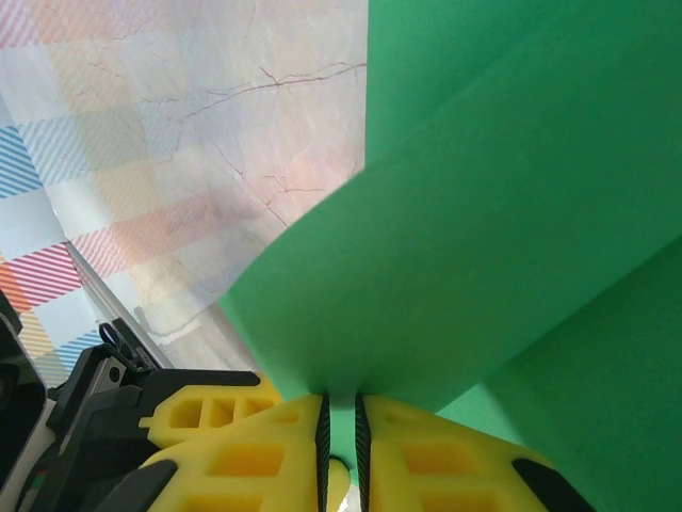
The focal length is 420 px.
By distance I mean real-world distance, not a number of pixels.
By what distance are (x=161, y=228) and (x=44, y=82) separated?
0.563 feet

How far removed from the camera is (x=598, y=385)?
0.074 metres

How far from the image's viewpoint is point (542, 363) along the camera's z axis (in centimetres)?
8.1

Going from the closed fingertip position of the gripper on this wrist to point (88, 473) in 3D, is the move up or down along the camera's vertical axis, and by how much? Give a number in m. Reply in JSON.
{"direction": "down", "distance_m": 0.034}

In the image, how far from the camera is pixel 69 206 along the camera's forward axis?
0.440 m

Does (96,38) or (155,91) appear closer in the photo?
(155,91)

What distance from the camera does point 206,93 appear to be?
133mm

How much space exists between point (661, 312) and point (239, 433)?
0.070 metres

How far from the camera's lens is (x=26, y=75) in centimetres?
33.1

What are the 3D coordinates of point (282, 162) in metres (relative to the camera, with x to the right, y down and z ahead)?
(-0.015, -0.027, 0.118)

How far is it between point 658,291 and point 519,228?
22 mm

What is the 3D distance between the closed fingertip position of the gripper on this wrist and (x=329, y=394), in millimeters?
5

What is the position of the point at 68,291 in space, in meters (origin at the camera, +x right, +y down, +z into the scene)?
(-0.424, 0.054, 0.659)

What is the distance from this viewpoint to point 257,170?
5.10 inches

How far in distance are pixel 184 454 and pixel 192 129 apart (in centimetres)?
11.9

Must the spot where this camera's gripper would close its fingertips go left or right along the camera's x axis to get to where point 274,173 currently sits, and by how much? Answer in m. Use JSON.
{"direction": "left", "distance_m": 0.020}

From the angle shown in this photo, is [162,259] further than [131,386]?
Yes

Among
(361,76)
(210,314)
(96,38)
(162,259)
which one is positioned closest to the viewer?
(361,76)

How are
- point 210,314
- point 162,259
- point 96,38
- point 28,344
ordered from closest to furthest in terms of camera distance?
1. point 96,38
2. point 210,314
3. point 162,259
4. point 28,344

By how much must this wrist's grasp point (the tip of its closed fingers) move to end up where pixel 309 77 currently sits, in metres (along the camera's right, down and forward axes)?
(-0.008, -0.076, 0.003)

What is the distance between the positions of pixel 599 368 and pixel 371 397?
4.2 cm

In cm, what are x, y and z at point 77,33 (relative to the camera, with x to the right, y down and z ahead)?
(-12.5, -10.9, 20.1)

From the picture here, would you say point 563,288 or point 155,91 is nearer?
point 563,288

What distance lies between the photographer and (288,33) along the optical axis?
0.312 feet

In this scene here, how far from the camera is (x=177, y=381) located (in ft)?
0.486

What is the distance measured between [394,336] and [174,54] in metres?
0.120

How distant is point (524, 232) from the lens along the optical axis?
6.6cm
